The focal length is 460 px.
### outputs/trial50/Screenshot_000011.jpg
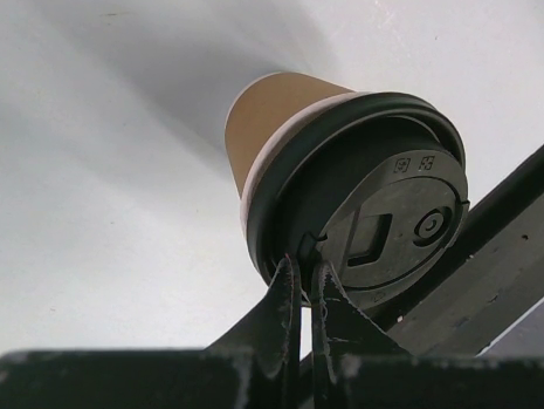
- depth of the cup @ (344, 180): 13.7 centimeters.
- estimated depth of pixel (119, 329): 28.8 centimeters.
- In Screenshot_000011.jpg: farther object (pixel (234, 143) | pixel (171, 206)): Pixel (171, 206).
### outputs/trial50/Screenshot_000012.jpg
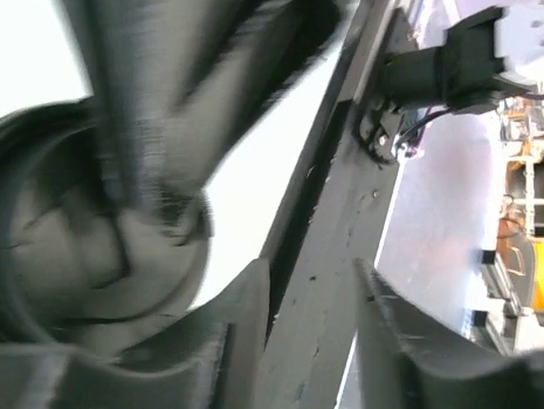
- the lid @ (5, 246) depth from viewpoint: 11.6 centimeters.
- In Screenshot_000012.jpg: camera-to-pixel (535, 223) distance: 399.0 centimeters.
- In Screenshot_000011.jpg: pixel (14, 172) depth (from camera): 22.9 centimeters.
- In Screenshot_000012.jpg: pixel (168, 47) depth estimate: 10.3 centimeters.
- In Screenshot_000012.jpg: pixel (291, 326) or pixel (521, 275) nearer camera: Pixel (291, 326).
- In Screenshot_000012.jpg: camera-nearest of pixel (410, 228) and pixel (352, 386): Pixel (352, 386).
